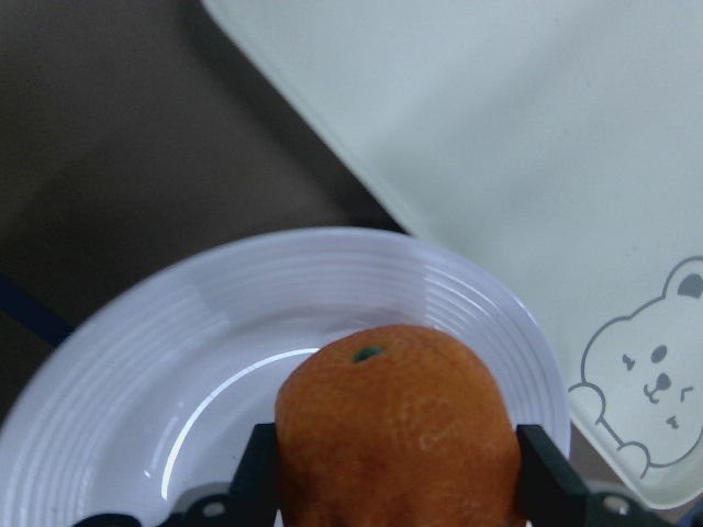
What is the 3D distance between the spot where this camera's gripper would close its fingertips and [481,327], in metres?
0.05

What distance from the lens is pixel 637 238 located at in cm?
23.0

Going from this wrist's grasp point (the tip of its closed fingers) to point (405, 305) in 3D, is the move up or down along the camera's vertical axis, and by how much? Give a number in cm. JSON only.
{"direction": "up", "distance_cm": 4.3}

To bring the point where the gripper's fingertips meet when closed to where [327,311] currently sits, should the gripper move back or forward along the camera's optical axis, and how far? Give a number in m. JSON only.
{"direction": "forward", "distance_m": 0.022}

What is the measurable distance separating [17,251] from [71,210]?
0.02 metres

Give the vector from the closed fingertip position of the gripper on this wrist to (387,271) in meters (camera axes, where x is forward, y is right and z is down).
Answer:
(0.009, -0.002, -0.055)

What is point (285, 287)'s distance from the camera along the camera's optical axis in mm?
169

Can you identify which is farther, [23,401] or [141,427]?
[141,427]

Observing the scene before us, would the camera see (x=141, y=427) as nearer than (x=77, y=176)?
No

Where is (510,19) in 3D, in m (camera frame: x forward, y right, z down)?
(0.185, 0.056, -0.089)

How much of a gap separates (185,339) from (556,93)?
166 millimetres

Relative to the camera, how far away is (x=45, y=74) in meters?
0.15

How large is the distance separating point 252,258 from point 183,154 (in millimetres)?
42

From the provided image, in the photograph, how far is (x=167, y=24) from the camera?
15.6cm

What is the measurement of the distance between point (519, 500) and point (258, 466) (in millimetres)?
66

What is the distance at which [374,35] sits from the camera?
0.564 ft

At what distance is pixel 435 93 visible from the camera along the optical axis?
183 millimetres

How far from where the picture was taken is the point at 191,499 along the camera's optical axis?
0.358ft

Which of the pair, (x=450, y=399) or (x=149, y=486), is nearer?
(x=450, y=399)

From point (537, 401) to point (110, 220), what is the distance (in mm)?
169

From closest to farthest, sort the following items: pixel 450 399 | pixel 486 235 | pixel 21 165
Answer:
1. pixel 450 399
2. pixel 21 165
3. pixel 486 235

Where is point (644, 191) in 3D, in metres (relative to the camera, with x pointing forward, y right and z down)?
(0.223, 0.127, -0.031)

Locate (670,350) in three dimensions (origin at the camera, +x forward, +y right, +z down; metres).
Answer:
(0.255, 0.158, 0.044)

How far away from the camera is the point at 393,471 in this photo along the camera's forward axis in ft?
0.39

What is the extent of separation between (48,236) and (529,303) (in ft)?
0.61

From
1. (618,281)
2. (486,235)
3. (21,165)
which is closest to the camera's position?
(21,165)

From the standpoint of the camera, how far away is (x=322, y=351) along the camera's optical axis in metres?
0.15
